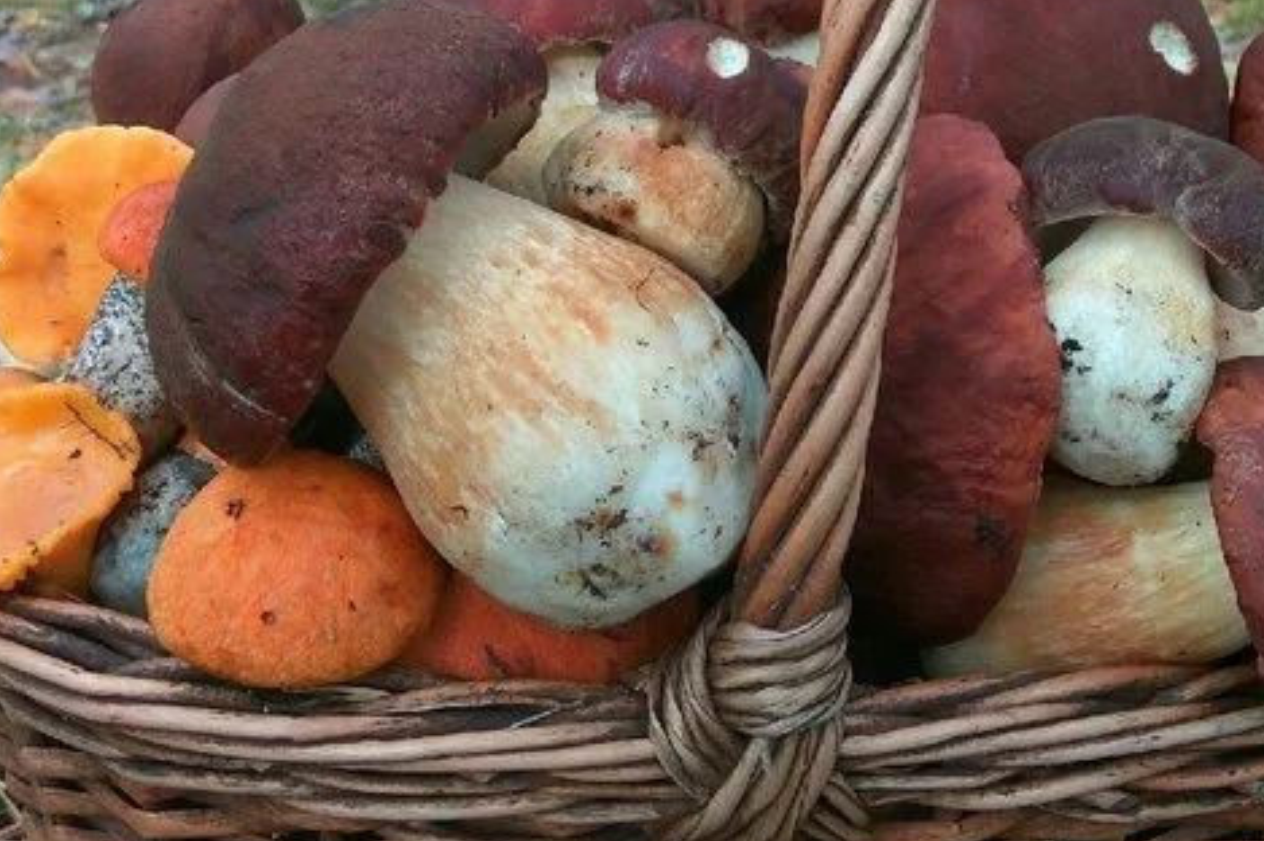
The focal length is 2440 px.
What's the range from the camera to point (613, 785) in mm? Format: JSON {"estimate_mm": 495}
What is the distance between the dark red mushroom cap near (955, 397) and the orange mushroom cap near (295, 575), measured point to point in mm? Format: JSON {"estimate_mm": 148}
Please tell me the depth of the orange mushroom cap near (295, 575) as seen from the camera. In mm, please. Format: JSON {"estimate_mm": 521}
